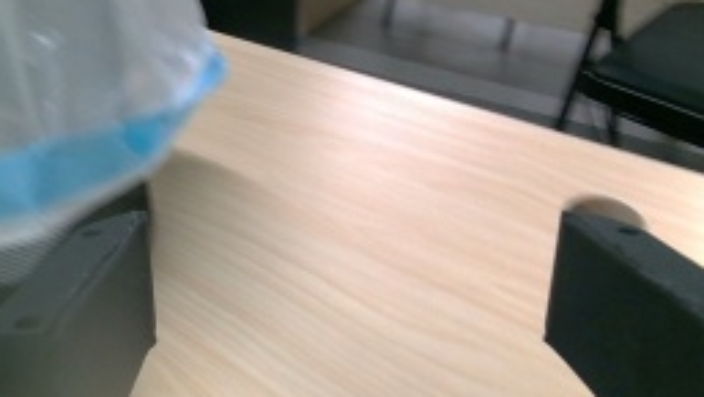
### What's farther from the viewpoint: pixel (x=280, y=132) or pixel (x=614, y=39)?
pixel (x=614, y=39)

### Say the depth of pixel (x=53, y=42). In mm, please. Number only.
222

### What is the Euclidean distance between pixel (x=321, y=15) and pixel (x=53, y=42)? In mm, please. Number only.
2109

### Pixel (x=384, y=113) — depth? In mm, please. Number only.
526

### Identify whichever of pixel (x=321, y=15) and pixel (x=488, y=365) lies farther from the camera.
pixel (x=321, y=15)

